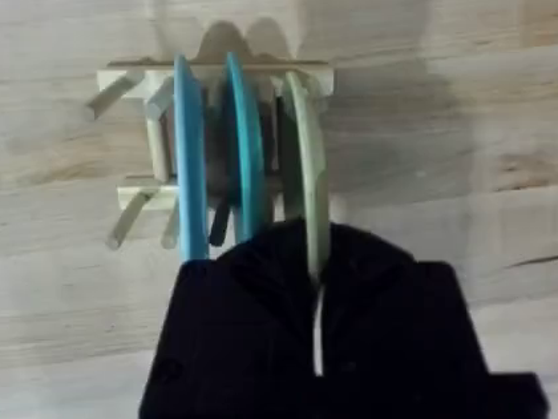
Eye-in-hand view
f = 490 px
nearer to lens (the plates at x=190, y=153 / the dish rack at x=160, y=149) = The plates
